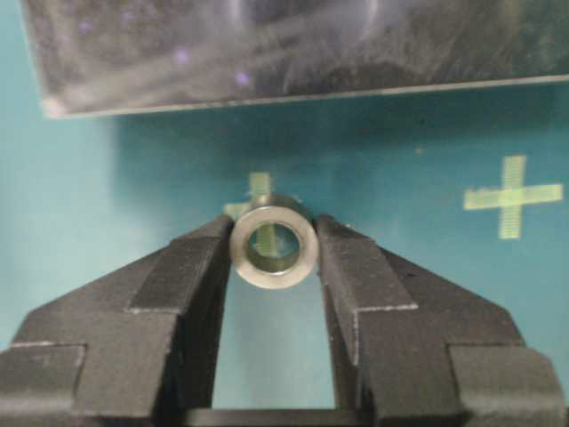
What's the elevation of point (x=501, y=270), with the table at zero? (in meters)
0.000
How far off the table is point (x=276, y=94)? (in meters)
0.025
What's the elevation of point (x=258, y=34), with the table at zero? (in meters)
0.025
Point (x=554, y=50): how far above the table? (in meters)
0.025
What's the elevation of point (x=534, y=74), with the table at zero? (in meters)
0.025
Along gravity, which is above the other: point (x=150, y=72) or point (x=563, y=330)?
point (x=150, y=72)
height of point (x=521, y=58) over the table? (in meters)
0.025
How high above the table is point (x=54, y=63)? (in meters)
0.025
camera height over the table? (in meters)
0.156
